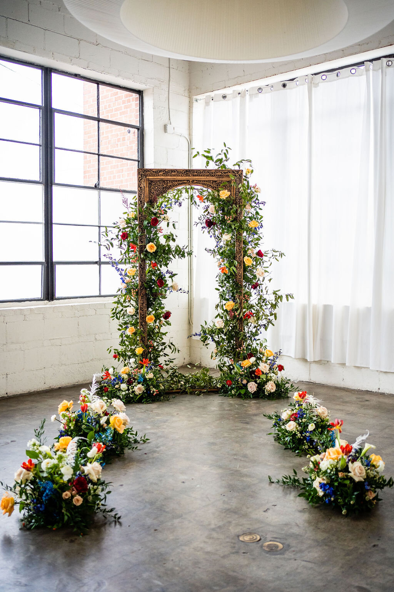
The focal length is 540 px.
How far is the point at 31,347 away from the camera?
18.7 ft

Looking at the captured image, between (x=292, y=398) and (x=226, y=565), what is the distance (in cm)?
327

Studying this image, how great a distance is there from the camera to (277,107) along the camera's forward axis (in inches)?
254

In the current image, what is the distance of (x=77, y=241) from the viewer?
625 cm

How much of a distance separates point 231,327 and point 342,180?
204cm

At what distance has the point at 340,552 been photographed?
254cm

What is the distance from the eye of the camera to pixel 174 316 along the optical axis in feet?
23.7

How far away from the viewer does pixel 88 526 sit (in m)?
2.79

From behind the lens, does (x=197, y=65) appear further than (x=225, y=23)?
Yes

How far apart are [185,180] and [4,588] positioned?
4273 millimetres

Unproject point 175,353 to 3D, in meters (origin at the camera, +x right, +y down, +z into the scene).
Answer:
(-0.29, 0.77, 7.26)

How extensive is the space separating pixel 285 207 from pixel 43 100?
9.69 feet

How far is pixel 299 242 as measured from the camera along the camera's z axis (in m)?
6.27

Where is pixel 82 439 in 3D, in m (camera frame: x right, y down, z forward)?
(-0.79, 0.99, 3.75)

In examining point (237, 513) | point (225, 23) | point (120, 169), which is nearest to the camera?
point (237, 513)

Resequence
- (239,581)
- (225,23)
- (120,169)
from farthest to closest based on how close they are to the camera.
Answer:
(120,169) → (225,23) → (239,581)

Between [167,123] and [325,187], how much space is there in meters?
2.29

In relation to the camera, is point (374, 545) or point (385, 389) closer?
point (374, 545)

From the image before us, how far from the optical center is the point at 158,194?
18.6ft

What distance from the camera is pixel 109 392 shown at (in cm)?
543

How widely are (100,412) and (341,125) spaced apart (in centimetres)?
417

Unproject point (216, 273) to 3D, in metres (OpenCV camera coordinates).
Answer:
(0.26, -0.30, 7.14)

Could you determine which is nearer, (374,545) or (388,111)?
(374,545)
